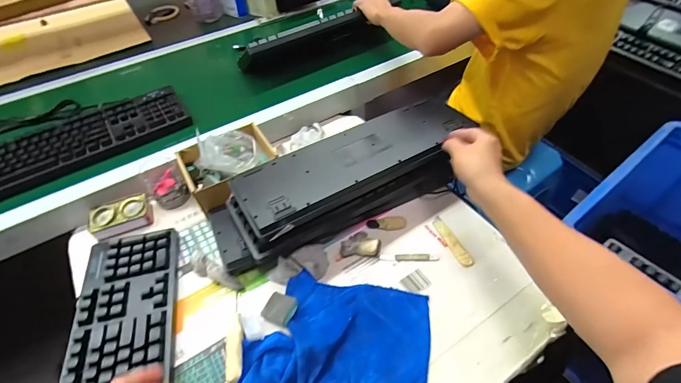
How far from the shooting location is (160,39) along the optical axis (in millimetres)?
1016

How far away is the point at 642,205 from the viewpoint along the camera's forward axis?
2.663 ft

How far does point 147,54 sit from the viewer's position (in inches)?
38.61

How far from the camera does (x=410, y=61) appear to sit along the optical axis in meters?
0.831

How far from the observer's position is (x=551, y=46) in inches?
25.41

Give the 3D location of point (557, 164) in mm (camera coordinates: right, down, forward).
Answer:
(646, -80, 1033)

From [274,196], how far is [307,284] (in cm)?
14.3

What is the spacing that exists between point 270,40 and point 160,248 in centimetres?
49.9

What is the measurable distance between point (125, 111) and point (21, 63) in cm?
53.7

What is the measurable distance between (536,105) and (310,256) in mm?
595

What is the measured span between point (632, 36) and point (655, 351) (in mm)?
1030

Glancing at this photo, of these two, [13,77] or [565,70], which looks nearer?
[565,70]

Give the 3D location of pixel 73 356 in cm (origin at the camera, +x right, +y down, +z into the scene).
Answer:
(-35.5, 21.9, 46.1)

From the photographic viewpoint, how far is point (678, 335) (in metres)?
0.282

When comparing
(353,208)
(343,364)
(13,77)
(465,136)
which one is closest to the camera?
(343,364)

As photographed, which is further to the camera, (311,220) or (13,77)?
(13,77)

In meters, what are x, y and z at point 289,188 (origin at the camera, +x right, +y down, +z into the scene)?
(-0.079, -0.005, 0.535)

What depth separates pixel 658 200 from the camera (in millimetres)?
776

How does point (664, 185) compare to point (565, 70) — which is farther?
point (664, 185)

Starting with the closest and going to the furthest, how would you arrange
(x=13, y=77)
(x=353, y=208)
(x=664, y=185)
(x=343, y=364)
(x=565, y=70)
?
(x=343, y=364) < (x=353, y=208) < (x=565, y=70) < (x=664, y=185) < (x=13, y=77)

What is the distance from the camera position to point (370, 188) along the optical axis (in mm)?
559

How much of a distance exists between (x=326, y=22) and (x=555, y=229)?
0.706 metres

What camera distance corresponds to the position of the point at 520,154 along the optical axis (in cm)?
86.7
